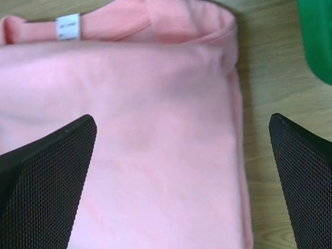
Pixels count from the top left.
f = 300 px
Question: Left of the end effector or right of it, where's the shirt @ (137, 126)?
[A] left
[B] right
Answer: A

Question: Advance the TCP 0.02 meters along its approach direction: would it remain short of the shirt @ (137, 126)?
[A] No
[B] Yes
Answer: B

